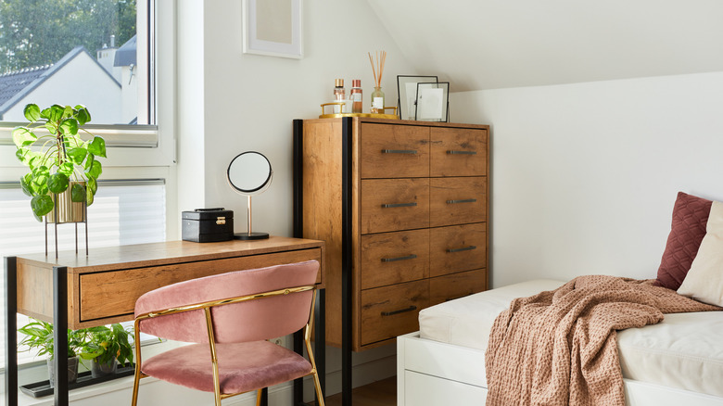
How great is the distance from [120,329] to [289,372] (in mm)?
830

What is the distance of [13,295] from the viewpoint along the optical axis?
2248 millimetres

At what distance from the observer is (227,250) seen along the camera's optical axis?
2.45 m

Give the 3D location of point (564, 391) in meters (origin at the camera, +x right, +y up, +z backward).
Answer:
(0.64, -0.60, -2.20)

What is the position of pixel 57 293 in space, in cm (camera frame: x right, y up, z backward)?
(-88, -26, -200)

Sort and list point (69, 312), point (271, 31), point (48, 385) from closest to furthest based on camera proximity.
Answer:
1. point (69, 312)
2. point (48, 385)
3. point (271, 31)

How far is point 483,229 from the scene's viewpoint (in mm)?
3588

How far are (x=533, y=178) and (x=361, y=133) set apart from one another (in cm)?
108

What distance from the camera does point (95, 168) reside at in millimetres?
2318

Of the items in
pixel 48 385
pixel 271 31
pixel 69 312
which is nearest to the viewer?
pixel 69 312

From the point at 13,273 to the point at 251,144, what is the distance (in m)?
1.11

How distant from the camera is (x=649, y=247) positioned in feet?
10.3

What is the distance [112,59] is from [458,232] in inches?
69.2

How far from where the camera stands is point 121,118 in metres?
2.80

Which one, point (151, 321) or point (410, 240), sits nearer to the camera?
point (151, 321)

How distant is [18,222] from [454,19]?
6.93ft

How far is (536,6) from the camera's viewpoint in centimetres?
303

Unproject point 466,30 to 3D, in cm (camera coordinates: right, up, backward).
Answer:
(51, 84, -335)

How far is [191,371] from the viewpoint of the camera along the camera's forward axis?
2174mm

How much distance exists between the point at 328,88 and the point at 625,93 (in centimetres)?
138

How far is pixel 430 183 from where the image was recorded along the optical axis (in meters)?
3.25

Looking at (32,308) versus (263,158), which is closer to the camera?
(32,308)

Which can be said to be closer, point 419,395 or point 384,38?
point 419,395
